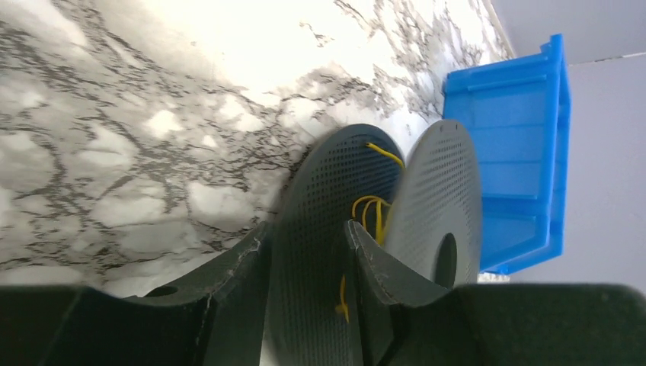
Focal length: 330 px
[INFO] depth to point (292, 117): 20.2 centimeters.
[INFO] point-to-point distance point (356, 293)–point (124, 78): 12.2 centimeters.
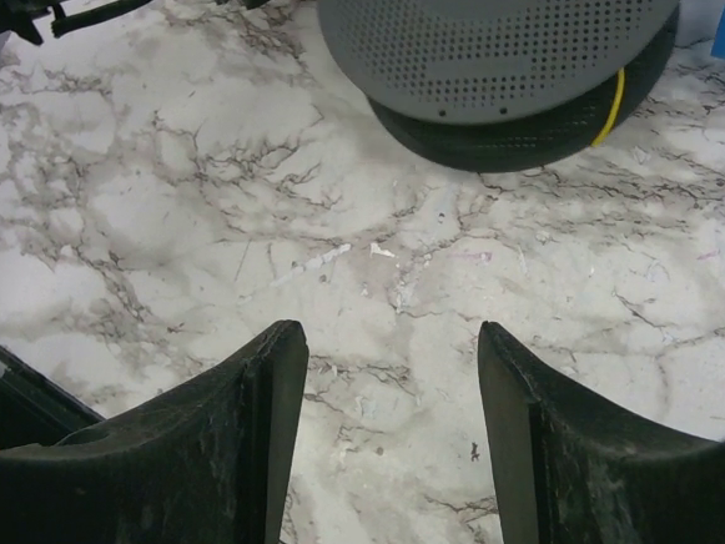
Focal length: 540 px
[INFO] depth to point (491, 338): 12.6 centimeters.
[INFO] point-to-point distance point (628, 127)–point (116, 386): 37.0 centimeters.
